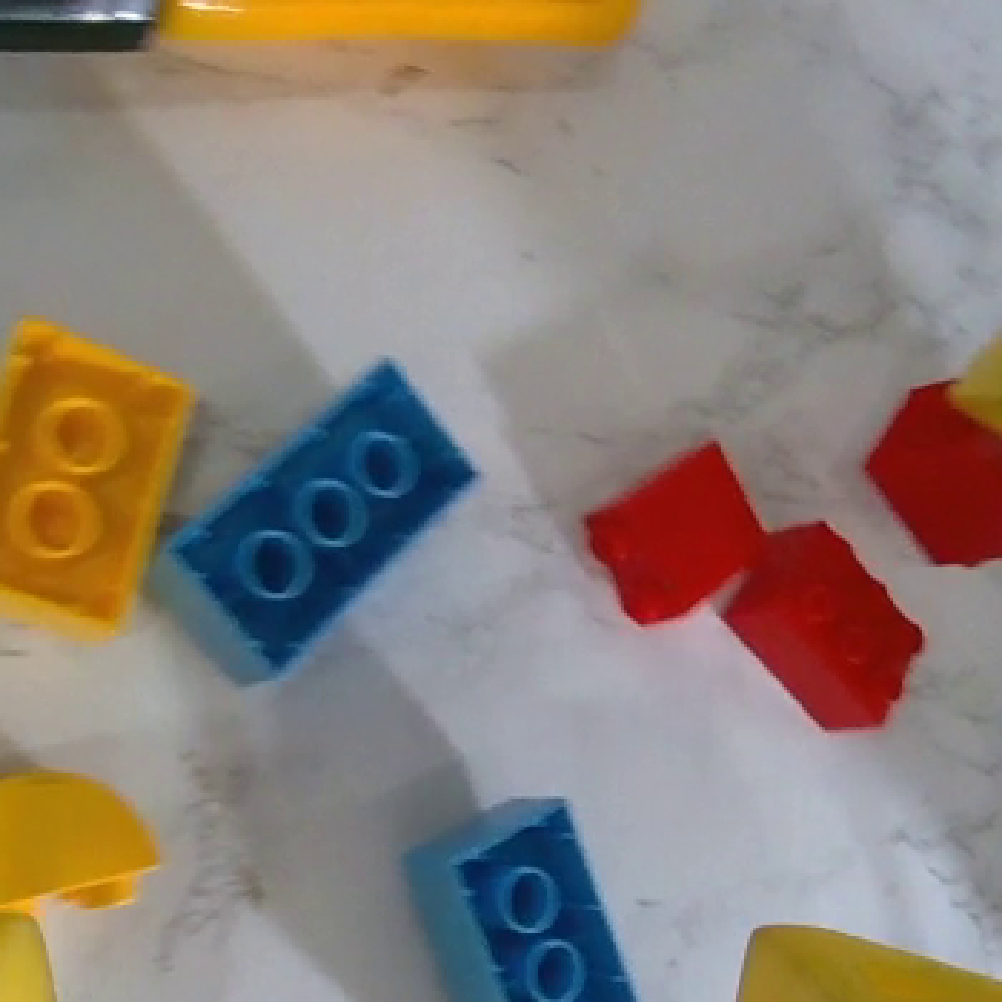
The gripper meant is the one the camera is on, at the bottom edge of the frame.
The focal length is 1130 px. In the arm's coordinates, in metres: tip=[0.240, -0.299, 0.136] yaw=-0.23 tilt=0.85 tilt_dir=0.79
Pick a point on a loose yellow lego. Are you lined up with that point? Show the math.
Loose yellow lego: at (61, 476)
Where the gripper would land if lowered straight down: (88, 907)
Gap right in the picture ≈ -0.008 m
Gap up in the picture ≈ 0.072 m
Picture right, in the arm's axes = (cos(yaw), sin(yaw)) = (cos(-0.23), sin(-0.23)) = (0.974, -0.228)
Picture up, in the arm's axes = (-sin(yaw), cos(yaw)) = (0.228, 0.974)
Move = gap right × picture right + gap up × picture up = -0.008 × (0.974, -0.228) + 0.072 × (0.228, 0.974) = (0.009, 0.072) m
Goal = tip + move = (0.240, -0.299) + (0.009, 0.072) = (0.249, -0.227) m
Distance to move = √(0.009² + 0.072²) = 0.073 m
Lined up (within 0.02 m)? 0.073 ≥ 0.02, so no
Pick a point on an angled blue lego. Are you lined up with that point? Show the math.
Angled blue lego: at (316, 516)
Where the gripper would land if lowered straight down: (88, 907)
Gap right in the picture ≈ 0.042 m
Gap up in the picture ≈ 0.072 m
Picture right, in the arm's axes = (cos(yaw), sin(yaw)) = (cos(-0.23), sin(-0.23)) = (0.974, -0.228)
Picture up, in the arm's axes = (-sin(yaw), cos(yaw)) = (0.228, 0.974)
Move = gap right × picture right + gap up × picture up = 0.042 × (0.974, -0.228) + 0.072 × (0.228, 0.974) = (0.057, 0.061) m
Goal = tip + move = (0.240, -0.299) + (0.057, 0.061) = (0.297, -0.238) m
Distance to move = √(0.057² + 0.061²) = 0.083 m
Lined up (within 0.02 m)? 0.083 ≥ 0.02, so no
